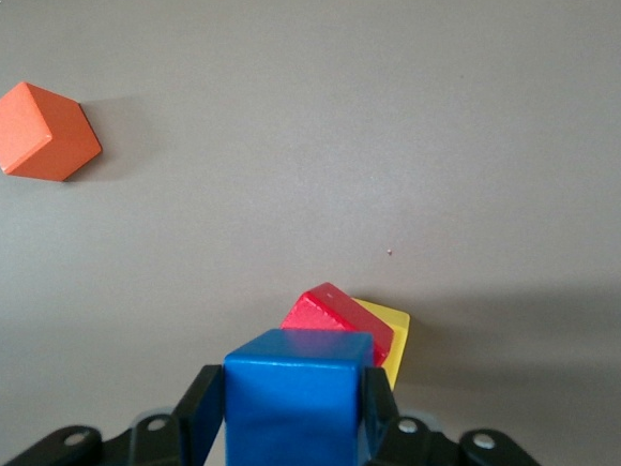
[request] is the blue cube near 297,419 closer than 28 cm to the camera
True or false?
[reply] True
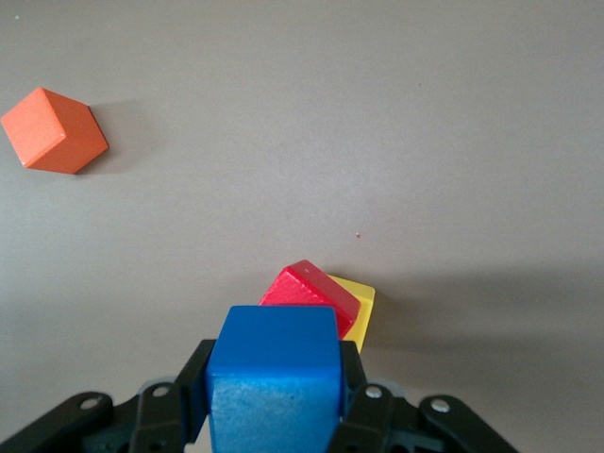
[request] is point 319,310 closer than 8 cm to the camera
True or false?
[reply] False
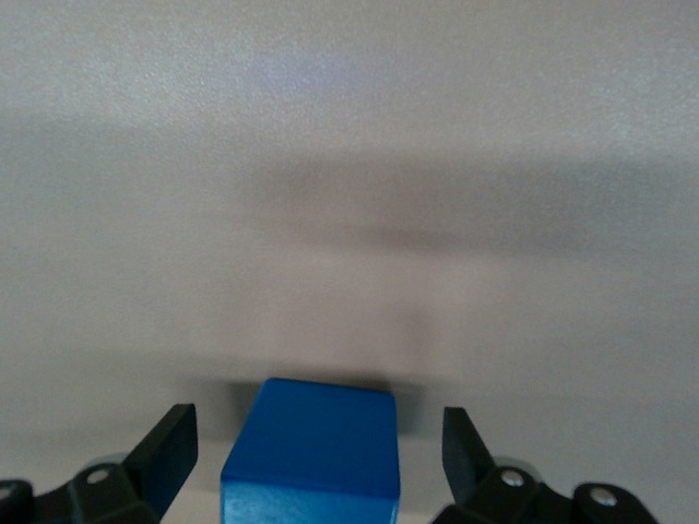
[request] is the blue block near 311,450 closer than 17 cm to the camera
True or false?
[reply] True
